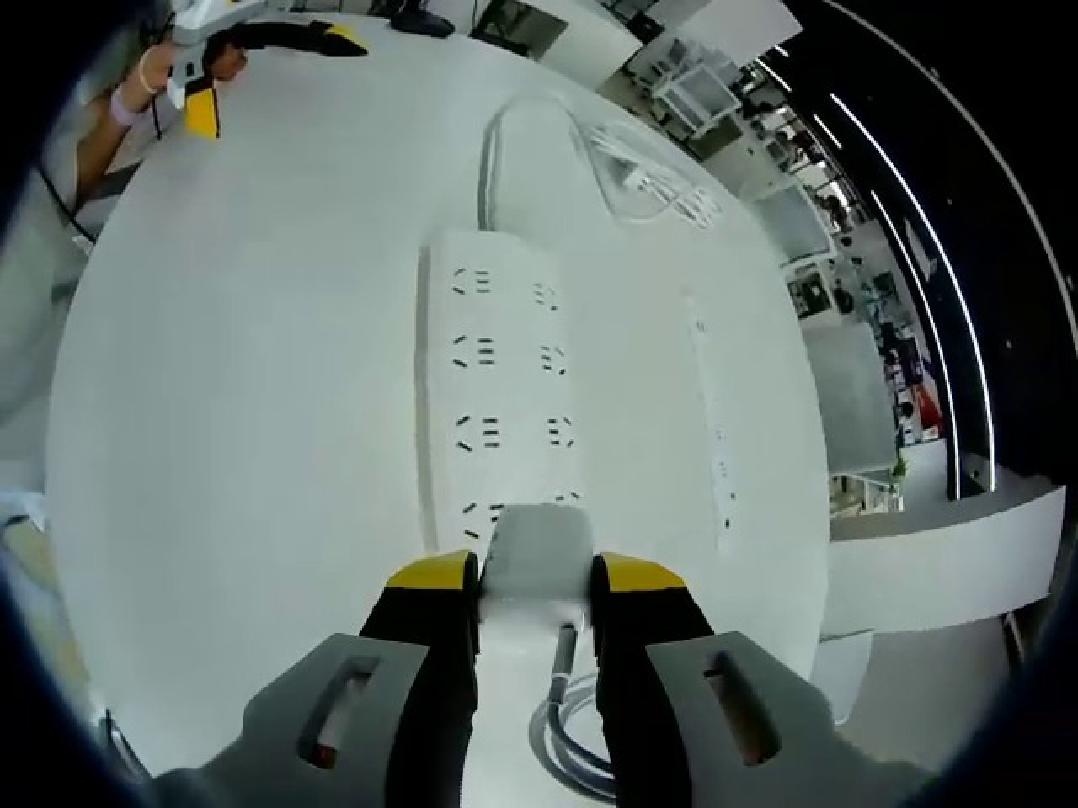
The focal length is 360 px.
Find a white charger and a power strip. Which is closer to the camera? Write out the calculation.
White charger: at (538, 559), depth ~ 9.8 cm
Power strip: at (494, 413), depth ~ 18.8 cm
Depths: 9.8 < 18.8
Closer to the camera: white charger
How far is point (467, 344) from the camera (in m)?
0.192
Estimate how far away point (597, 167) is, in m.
0.361
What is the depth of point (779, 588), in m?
0.403
